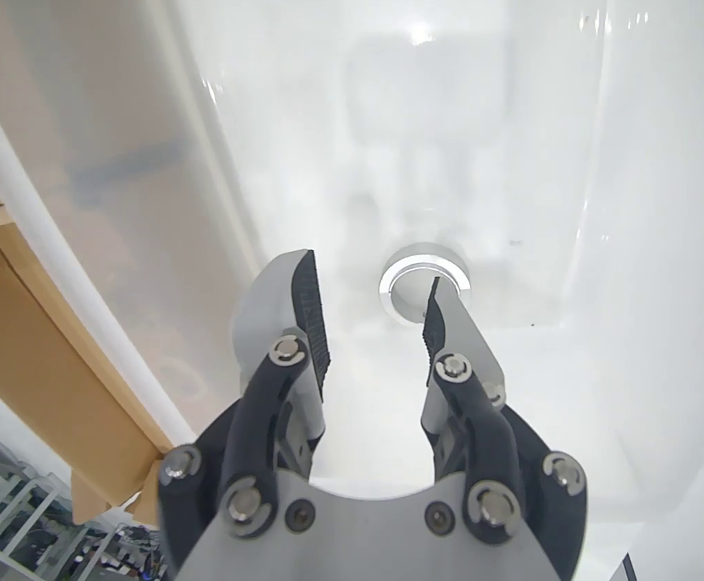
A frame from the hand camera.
### Depth to pixel (603, 41), please. In millimeters, please. Answer in a sentence.
The distance between the lens and pixel (603, 41) is 114 millimetres.

### From the camera, how far is pixel (78, 194)? In millimeters, please. Answer in a sentence.
Pixel (78, 194) lies at roughly 104 millimetres from the camera.

### Distance of pixel (641, 392) from the lens? In millimeters, please. Answer in a sentence.
From the lens, pixel (641, 392) is about 116 millimetres away.

### Give me the depth of pixel (566, 91). In millimeters, please. Answer in a sentence.
Pixel (566, 91) is at a depth of 125 millimetres.

